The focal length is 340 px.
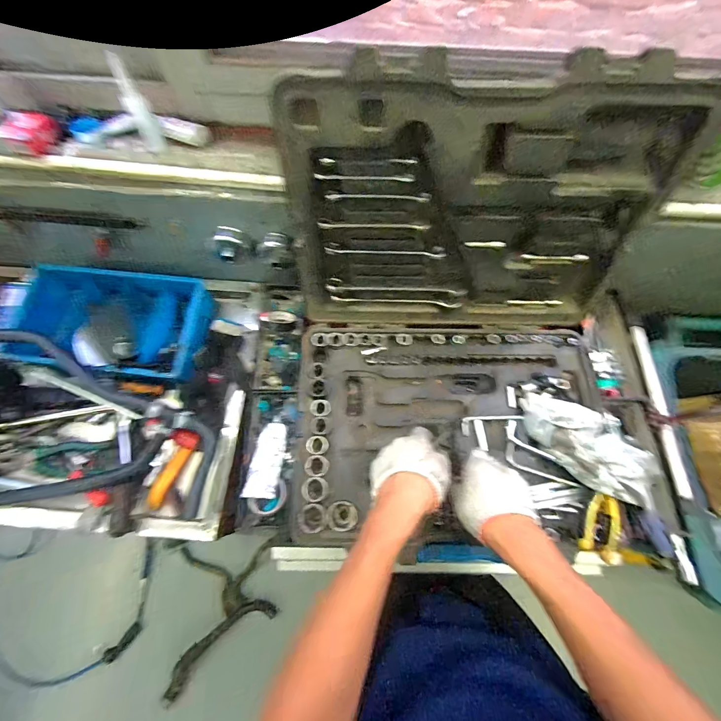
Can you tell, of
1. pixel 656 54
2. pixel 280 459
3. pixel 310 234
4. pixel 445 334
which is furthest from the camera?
pixel 445 334

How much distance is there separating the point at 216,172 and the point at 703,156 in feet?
2.279

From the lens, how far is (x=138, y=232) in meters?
0.619

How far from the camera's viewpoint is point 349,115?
15.00 inches

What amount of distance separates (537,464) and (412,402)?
21.8 centimetres

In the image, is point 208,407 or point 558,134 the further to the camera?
point 208,407

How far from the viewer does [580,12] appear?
1.061 metres

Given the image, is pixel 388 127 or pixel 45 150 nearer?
pixel 388 127

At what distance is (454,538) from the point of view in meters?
0.502

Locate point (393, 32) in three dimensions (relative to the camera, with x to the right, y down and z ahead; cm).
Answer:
(10.9, -107.5, 111.6)

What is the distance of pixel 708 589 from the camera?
0.571m

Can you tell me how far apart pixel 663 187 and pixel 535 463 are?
16.36 inches

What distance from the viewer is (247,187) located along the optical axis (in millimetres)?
534

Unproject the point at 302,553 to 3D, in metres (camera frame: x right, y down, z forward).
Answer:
(-0.104, 0.347, 0.611)

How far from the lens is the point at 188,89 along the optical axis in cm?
48.6

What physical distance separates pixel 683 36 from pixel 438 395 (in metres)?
1.527

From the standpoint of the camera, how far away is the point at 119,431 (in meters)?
0.622

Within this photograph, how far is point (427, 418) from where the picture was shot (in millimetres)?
578

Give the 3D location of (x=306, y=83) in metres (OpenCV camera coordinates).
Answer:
(-0.057, -0.292, 0.358)

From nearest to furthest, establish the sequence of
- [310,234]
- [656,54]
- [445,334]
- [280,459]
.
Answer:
[656,54] → [310,234] → [280,459] → [445,334]

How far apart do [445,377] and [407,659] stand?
39.0 cm

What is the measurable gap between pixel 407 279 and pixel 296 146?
9.82 inches
